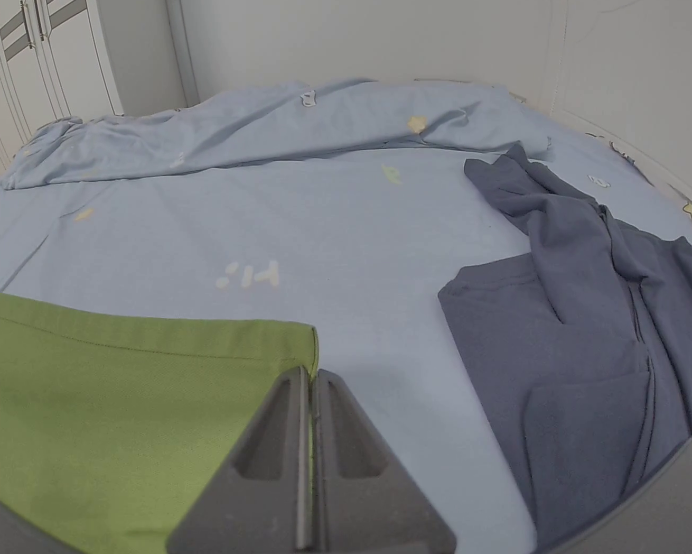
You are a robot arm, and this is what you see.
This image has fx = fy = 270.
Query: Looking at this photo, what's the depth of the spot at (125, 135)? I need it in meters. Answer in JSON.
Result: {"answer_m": 0.379}
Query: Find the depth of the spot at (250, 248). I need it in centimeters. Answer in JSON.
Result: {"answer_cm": 23.3}
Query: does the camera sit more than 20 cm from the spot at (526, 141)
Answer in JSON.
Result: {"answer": true}
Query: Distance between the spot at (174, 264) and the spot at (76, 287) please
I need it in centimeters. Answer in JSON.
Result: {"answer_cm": 10.7}
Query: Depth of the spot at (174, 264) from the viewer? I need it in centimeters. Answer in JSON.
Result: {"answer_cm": 21.5}
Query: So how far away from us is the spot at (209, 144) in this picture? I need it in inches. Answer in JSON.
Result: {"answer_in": 14.1}
